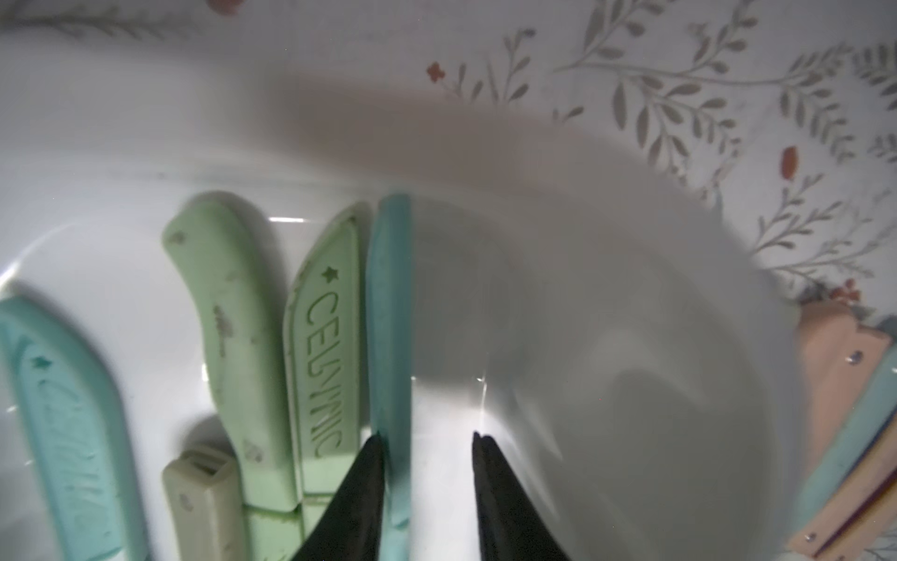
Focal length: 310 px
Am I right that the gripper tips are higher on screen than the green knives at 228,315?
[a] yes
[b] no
b
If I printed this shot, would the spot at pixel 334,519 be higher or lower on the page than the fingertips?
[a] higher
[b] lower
b
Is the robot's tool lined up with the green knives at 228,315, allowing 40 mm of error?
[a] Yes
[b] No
b
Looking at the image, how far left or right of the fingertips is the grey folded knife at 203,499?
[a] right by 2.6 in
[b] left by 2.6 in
b
